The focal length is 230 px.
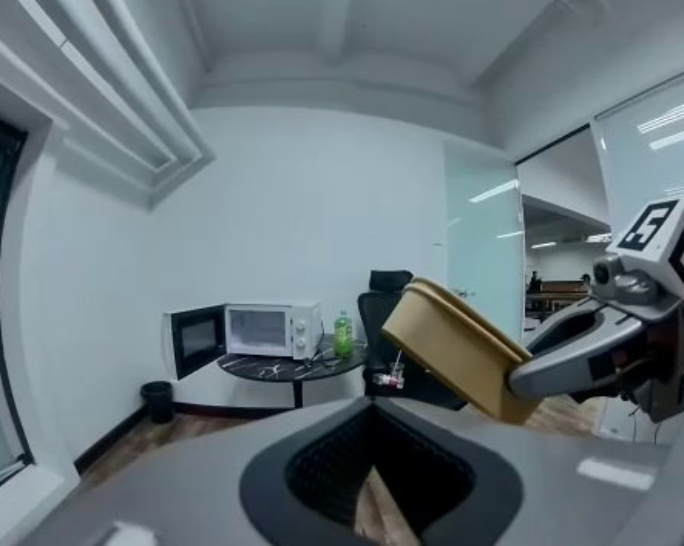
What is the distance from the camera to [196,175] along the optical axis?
1.652 meters

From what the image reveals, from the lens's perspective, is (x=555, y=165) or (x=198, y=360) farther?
(x=555, y=165)

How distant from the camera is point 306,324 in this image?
0.985 meters

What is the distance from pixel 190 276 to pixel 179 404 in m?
1.062

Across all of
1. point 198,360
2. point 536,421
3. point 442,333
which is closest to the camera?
point 442,333

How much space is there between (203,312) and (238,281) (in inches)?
31.20

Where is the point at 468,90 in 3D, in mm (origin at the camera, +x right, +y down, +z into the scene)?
(1354, -2143, 2048)

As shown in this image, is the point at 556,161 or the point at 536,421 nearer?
the point at 536,421

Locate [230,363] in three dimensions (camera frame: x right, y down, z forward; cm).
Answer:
(-48.6, 37.8, 93.4)

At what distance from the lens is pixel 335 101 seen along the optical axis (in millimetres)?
1923

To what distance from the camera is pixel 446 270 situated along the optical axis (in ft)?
5.751

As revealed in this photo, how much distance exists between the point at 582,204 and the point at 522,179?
50.99 inches

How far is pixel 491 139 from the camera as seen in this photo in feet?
6.807

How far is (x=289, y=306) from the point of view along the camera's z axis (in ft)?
3.343

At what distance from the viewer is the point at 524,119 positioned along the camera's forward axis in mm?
1716

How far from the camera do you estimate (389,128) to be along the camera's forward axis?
179.3cm

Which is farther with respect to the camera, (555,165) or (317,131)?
(555,165)

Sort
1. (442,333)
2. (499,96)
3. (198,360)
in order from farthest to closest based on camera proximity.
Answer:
1. (499,96)
2. (198,360)
3. (442,333)

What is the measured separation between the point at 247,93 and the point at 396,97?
54.93 inches

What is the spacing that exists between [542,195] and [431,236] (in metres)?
1.755

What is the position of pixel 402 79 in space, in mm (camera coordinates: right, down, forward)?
(544, -2019, 1979)

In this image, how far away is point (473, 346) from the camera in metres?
0.152

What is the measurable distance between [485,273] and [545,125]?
63.94 inches
